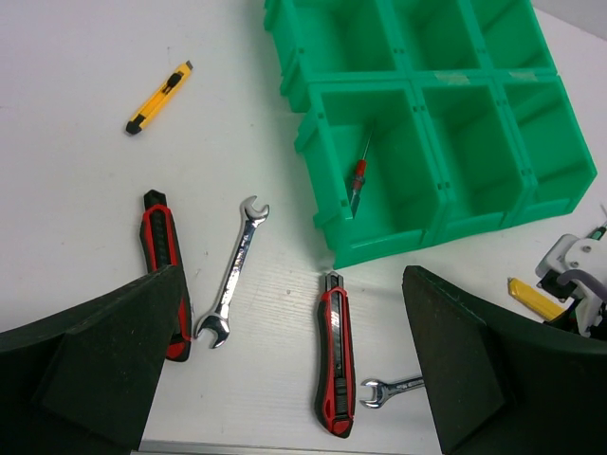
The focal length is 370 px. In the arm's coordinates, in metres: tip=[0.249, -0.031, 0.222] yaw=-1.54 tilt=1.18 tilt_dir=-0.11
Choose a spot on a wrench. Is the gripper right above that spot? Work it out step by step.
Wrench: pixel (215, 321)
Spot straight below the gripper: (228, 309)
Error right in the picture ≈ -0.011 m
Error up in the picture ≈ -0.012 m
Picture right, in the arm's axes = (cos(yaw), sin(yaw)) = (cos(-1.54), sin(-1.54)) = (0.031, -1.000)
Picture up, in the arm's axes = (-sin(yaw), cos(yaw)) = (1.000, 0.031)
Move = error right · picture right + error up · picture up = -0.011 · (0.031, -1.000) + (-0.012) · (1.000, 0.031) = (-0.012, 0.011) m
New position = tip + move = (0.249, -0.031) + (-0.012, 0.011) = (0.237, -0.020) m
Distance to move = √((-0.012)² + 0.011²) = 0.016 m
Lined up (within 0.02 m)? 0.016 < 0.02, so yes
